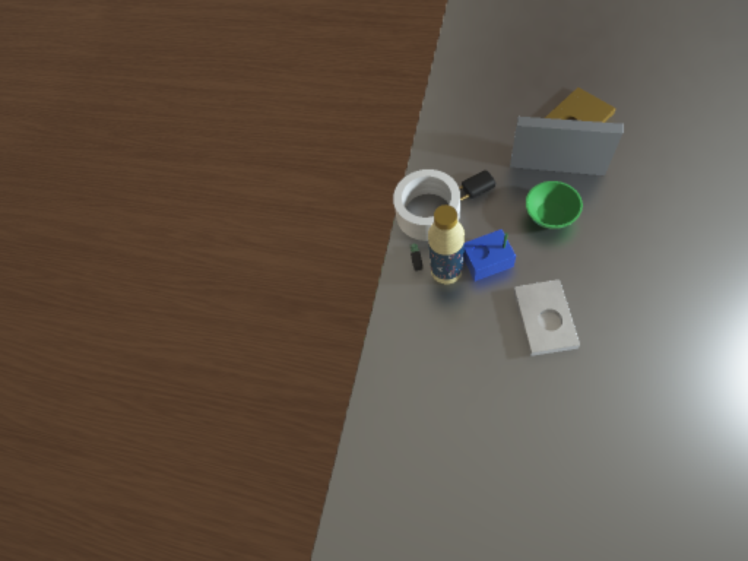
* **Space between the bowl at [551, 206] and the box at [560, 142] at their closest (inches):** 1.6
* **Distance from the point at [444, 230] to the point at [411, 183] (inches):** 7.3
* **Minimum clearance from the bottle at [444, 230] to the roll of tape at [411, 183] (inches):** 1.2
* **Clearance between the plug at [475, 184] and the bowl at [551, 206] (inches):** 2.3
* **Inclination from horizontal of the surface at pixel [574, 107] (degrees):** 0
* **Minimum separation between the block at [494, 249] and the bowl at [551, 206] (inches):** 2.0
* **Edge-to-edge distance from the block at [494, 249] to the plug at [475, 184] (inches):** 3.2
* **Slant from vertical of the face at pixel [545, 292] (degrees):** 90
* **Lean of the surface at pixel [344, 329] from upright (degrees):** 90
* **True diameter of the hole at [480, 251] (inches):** 1.0
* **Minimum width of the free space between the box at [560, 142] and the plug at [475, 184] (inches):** 1.7
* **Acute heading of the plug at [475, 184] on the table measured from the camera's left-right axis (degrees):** 27
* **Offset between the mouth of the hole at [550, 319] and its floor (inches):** 0.4
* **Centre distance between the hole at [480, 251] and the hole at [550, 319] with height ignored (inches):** 5.3
